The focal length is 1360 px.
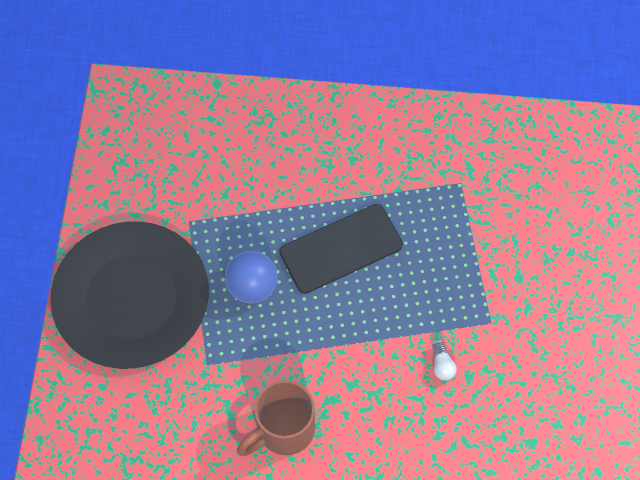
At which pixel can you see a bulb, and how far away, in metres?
(443, 362), 1.681 metres

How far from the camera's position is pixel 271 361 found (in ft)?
5.617

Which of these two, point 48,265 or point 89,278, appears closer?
point 89,278

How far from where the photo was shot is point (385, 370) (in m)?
1.706

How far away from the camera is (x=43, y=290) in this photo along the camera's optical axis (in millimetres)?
2524

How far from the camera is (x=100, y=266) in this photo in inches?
69.31

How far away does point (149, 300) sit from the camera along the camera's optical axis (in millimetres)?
1742

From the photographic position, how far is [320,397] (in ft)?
5.554

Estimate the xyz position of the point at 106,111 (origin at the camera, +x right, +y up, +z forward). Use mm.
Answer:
(-292, 176, 1858)

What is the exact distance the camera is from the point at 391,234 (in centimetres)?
177.2

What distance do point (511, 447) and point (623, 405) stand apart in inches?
5.97

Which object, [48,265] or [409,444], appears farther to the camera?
[48,265]

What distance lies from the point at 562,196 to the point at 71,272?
2.140 feet

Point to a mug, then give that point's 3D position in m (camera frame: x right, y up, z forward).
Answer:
(282, 420), at (-0.046, -0.223, 1.677)

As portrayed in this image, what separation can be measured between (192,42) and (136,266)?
107.0cm

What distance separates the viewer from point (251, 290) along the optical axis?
5.554ft

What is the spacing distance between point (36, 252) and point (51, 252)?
2.8cm

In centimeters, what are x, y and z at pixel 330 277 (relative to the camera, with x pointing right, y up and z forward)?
(1.4, -4.8, 174.8)

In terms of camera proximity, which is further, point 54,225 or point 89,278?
point 54,225
